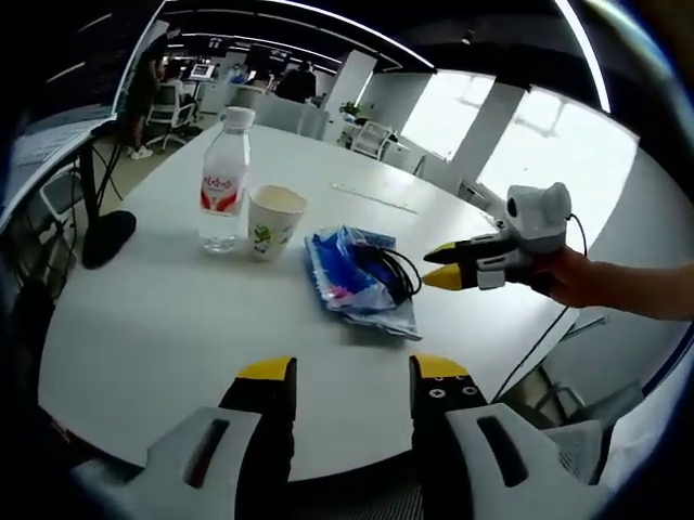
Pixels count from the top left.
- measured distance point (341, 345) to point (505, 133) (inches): 134
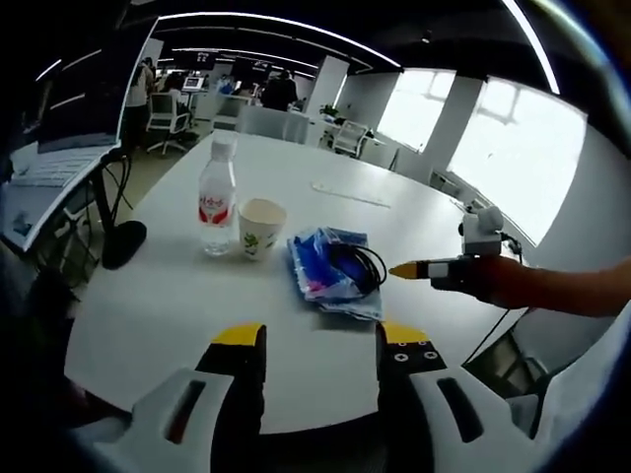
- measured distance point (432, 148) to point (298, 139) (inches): 107
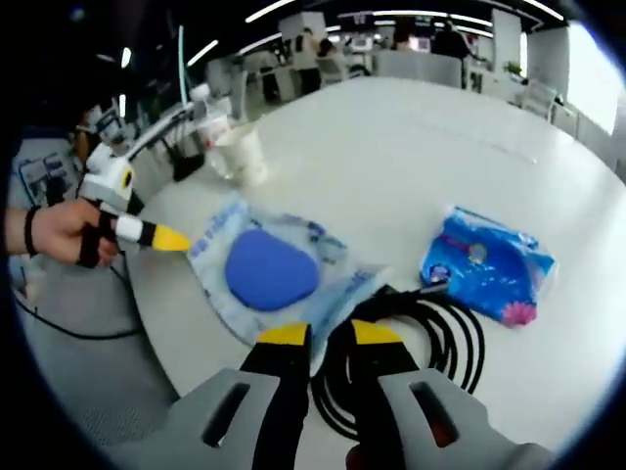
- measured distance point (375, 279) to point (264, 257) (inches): 4
